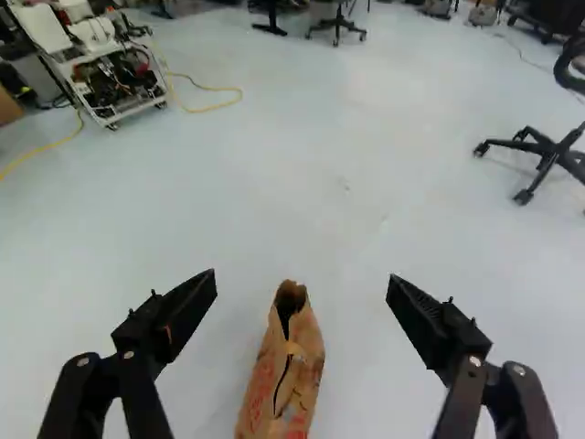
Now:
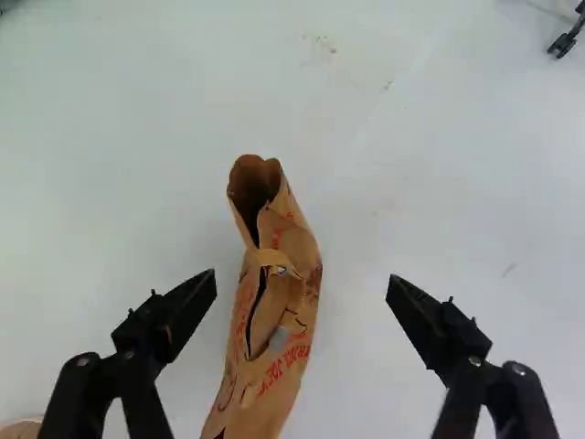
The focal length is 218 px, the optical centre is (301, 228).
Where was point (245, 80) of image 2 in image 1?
[285, 202]
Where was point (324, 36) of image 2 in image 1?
[342, 178]
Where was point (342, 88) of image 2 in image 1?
[352, 215]
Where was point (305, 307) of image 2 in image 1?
[308, 392]
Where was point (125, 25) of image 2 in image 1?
[210, 153]
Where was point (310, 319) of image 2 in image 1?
[310, 404]
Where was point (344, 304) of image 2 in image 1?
[340, 394]
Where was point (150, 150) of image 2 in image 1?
[210, 242]
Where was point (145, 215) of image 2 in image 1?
hidden
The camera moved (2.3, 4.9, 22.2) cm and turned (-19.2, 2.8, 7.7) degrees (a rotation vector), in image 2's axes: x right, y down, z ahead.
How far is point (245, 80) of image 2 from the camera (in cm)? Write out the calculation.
Same point in image 1: (285, 202)
Lens distortion: small
With the camera's turn undone = (285, 202) rotated by (19.2, -2.8, -7.7) degrees = (263, 125)
Disparity in y = 125 - 80 = 45 px
Pixels from centre = 125 - 228 = -103 px
Depth = (focal length · move down - pixels from centre · move ahead) / disparity = (218 · 4.9 - (-103) · 22.2) / 45 = (1068.2 - (-2286.6)) / 45 = 3354.8 / 45 = 74.6 cm
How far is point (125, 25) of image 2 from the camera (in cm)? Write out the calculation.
Same point in image 1: (210, 153)
Lens distortion: too large to triangulate
Estimated depth ≈ 82.3 cm
